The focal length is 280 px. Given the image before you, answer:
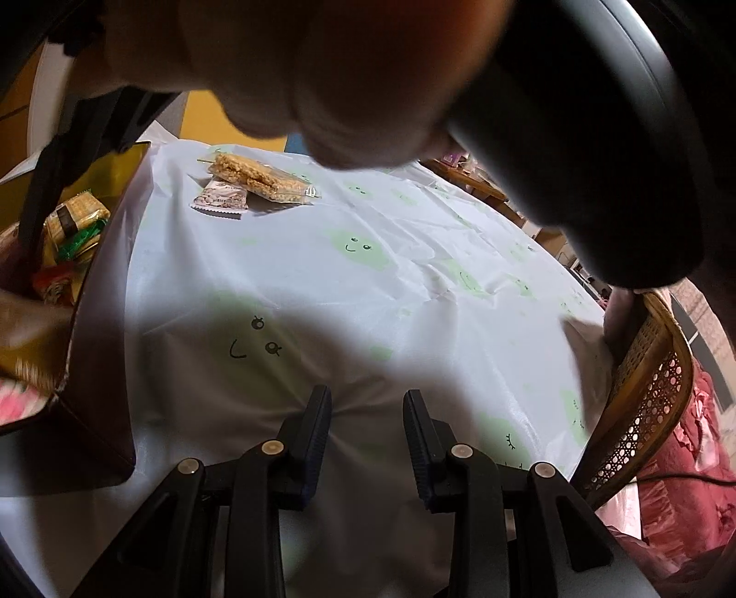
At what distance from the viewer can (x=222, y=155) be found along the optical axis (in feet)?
0.721

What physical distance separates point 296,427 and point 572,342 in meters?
0.354

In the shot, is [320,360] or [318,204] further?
[318,204]

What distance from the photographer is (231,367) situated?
11.8 centimetres

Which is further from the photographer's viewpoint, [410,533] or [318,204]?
[318,204]

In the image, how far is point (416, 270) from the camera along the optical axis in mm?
257

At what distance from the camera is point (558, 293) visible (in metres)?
0.418

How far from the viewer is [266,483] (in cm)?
6.2

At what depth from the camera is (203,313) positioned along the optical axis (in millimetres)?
131

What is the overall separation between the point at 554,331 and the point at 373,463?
29.2 centimetres

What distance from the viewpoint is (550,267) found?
54.1 centimetres

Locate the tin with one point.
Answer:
(92, 414)

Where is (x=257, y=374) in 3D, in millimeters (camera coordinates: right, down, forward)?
(-49, 24, 120)

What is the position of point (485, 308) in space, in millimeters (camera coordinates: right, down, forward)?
(113, -11, 254)

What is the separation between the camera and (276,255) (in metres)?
0.194

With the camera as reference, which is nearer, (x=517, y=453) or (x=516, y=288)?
(x=517, y=453)

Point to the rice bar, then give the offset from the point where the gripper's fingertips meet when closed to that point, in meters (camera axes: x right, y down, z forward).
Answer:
[262,177], offset (-0.093, -0.164, 0.090)

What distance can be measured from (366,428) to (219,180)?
0.256 m

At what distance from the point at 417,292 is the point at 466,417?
0.111m
